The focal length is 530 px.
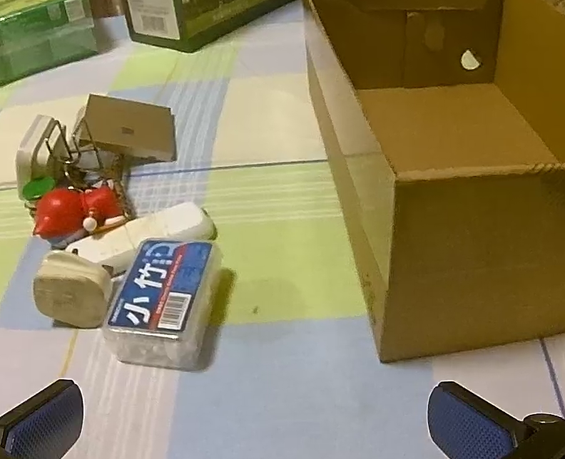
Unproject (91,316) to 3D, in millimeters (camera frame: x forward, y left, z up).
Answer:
(326, 123, -56)

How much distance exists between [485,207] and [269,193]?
0.739ft

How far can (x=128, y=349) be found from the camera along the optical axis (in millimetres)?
300

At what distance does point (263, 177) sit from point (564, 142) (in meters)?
0.267

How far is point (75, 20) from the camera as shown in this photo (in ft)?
2.096

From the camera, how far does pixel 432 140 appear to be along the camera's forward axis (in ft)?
1.546

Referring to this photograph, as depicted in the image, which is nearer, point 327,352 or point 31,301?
point 327,352

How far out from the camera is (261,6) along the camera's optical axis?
72.5 cm

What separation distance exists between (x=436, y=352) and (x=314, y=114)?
28.5cm

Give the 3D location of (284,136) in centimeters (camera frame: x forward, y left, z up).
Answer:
(49.1, -0.2, 8.6)

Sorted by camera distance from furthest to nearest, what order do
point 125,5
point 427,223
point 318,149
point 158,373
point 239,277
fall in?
point 125,5 → point 318,149 → point 239,277 → point 158,373 → point 427,223

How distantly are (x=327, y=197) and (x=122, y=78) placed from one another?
34.3cm

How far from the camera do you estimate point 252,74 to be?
595mm

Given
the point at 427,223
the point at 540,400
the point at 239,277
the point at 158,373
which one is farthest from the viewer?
the point at 239,277

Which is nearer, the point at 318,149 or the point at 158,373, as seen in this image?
the point at 158,373

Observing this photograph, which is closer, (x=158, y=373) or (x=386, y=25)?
(x=158, y=373)

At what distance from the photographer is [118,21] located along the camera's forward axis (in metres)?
0.781

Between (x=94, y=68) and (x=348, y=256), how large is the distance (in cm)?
46.7

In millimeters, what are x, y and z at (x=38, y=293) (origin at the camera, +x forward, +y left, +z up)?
(316, 156, -40)

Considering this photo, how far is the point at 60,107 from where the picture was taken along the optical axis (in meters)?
0.577

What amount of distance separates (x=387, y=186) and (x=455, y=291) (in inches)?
2.89

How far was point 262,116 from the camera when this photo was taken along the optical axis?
1.706 feet

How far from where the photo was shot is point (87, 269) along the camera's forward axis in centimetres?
32.1
